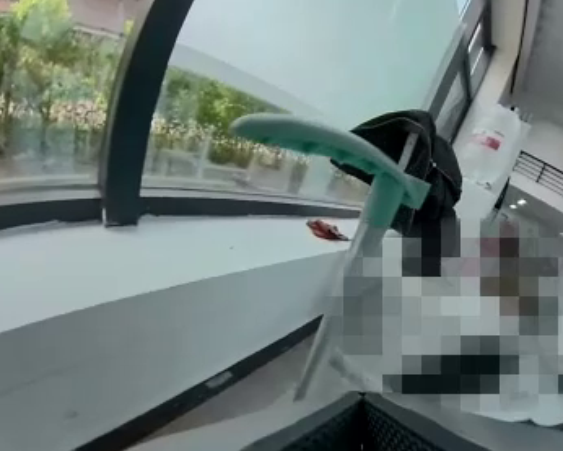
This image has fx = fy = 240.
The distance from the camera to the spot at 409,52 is forty-six inches.
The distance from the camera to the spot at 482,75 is seventy-eight inches.
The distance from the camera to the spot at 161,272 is eighteen inches.
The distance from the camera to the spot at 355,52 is thirty-seven inches.
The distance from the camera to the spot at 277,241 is twenty-nine inches.
